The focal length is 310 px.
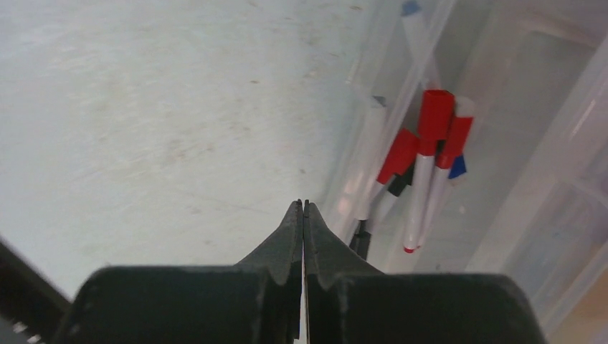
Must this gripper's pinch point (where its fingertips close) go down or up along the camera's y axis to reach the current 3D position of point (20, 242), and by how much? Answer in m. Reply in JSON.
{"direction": "down", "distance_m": 0.023}

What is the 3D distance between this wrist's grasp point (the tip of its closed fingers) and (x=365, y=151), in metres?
0.056

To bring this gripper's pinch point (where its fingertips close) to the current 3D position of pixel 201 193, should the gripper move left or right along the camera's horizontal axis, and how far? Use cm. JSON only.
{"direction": "left", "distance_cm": 6.1}

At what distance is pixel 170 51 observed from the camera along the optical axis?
0.474 feet

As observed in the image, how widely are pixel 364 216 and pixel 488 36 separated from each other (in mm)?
128

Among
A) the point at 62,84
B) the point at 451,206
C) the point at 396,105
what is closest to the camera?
the point at 62,84

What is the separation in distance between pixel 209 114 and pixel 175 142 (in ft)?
0.079

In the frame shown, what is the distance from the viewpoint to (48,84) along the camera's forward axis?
0.457 feet

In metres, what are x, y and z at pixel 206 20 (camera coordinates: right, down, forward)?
(-0.046, -0.070, 0.142)

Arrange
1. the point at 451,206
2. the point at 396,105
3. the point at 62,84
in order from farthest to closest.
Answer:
the point at 451,206, the point at 396,105, the point at 62,84

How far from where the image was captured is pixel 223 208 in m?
0.192

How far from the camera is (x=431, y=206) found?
0.630ft

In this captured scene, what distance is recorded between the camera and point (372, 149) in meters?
0.178

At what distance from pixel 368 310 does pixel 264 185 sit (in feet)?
0.534

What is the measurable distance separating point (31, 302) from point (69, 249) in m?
0.051

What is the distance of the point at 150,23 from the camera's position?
137 millimetres

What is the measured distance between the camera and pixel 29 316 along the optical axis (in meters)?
0.196

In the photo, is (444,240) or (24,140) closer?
(24,140)

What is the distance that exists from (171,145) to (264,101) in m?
0.055

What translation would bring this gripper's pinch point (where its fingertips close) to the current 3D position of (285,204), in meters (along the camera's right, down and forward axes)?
(-0.012, 0.004, 0.051)

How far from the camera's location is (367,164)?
18.3 centimetres

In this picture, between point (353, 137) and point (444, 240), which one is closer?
point (353, 137)

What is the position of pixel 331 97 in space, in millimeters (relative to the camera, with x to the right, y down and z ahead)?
(14, -42, 174)

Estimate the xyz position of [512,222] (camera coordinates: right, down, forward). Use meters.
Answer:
(0.167, 0.041, 0.249)

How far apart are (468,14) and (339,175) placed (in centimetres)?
11.6

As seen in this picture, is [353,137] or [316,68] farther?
[353,137]

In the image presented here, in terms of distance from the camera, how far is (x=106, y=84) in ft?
0.475
